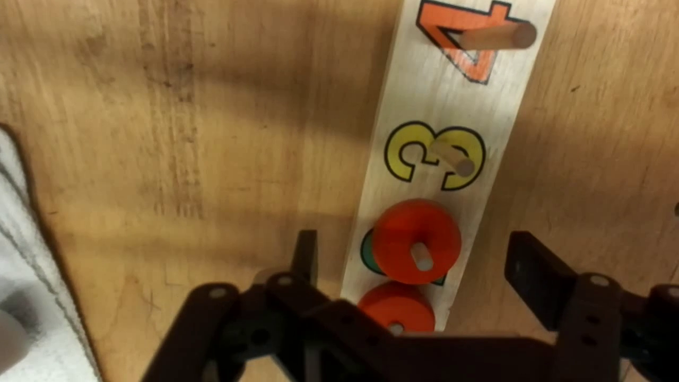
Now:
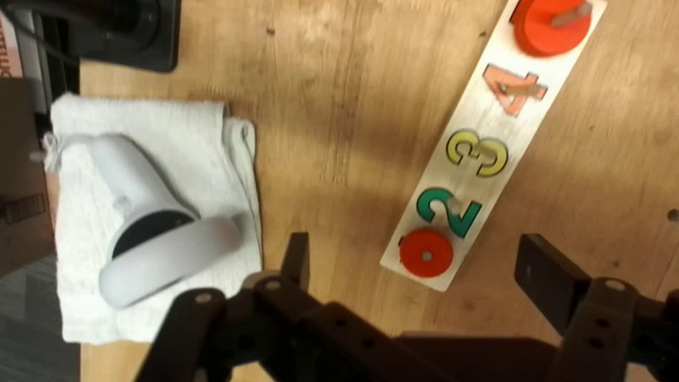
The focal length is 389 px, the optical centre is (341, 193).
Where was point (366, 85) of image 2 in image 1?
[203, 42]
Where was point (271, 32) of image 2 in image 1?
out of view
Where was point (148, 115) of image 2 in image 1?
out of view
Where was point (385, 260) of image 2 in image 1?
hidden
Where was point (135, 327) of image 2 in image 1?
out of view
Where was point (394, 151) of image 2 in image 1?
[271, 154]
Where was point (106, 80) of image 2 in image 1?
out of view
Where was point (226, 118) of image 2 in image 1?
out of view
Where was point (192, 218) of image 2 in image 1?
out of view
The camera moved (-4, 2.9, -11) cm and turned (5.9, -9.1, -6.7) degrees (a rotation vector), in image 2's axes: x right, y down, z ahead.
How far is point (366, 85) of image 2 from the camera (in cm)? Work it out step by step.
Match in image 1: (203, 42)
Lens distortion: small
Without the rotation = (203, 42) rotated by (-5.9, 9.1, 6.7) degrees = (287, 81)
Shift in x = 287 - 366 = -79 px
Pixels from centre = 287 - 341 = -54 px
Depth = (focal length · move right - pixels from centre · move ahead) / shift = (389 · (-4) - (-54) · (-11)) / (-79) = (-1556 - 594) / (-79) = -2150 / (-79) = 27.2 cm
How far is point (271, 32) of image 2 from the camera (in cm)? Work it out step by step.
Match in image 1: out of view, so can't triangulate
Depth ≈ 27.3 cm
